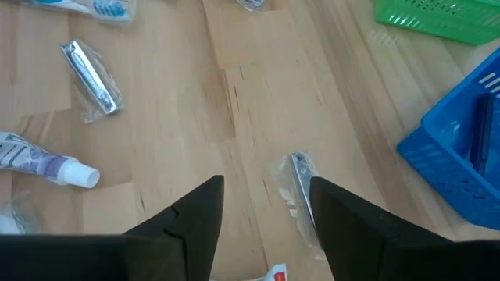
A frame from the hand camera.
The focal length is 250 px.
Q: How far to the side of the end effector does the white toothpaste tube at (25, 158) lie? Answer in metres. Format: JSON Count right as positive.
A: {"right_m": -0.174}
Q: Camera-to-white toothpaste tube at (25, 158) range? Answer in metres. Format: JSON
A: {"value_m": 0.184}
